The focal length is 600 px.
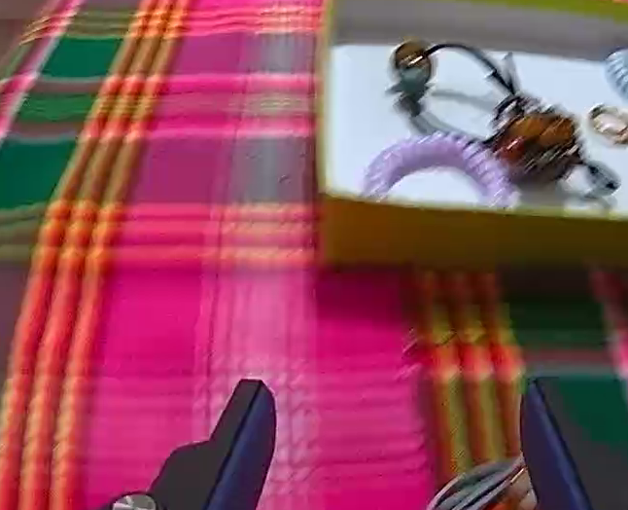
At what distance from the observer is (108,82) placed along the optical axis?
253 mm

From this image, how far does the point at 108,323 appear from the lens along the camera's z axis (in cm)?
18.0

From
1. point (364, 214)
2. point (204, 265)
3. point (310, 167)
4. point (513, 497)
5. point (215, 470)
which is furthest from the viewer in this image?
point (310, 167)

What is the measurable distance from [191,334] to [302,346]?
0.034m

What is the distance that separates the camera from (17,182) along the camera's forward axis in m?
0.214

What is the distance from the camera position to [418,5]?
26.8 cm

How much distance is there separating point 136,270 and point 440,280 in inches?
3.94

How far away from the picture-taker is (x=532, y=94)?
251 millimetres

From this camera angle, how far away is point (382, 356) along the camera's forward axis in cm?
17.6

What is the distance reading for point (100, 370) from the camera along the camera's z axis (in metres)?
0.170

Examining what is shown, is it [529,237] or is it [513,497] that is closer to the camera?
[513,497]

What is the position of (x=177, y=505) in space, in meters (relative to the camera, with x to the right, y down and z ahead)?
(-0.021, 0.037, 0.081)

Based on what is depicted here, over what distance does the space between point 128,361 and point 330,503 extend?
0.072m

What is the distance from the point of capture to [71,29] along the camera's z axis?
0.279 m

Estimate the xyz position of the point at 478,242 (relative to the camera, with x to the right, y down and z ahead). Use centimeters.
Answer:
(5.1, -0.4, 18.1)

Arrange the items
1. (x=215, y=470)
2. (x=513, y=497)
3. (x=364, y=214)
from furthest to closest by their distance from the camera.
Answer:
1. (x=364, y=214)
2. (x=513, y=497)
3. (x=215, y=470)

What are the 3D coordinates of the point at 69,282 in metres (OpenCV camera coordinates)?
(-0.082, 0.009, 0.188)

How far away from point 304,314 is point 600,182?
0.123 m

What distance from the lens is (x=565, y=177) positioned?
21.6 centimetres

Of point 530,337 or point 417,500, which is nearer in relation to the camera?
point 417,500

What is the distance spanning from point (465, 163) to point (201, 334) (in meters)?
0.114

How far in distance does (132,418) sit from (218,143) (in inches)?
4.46

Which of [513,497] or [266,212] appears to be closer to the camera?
[513,497]
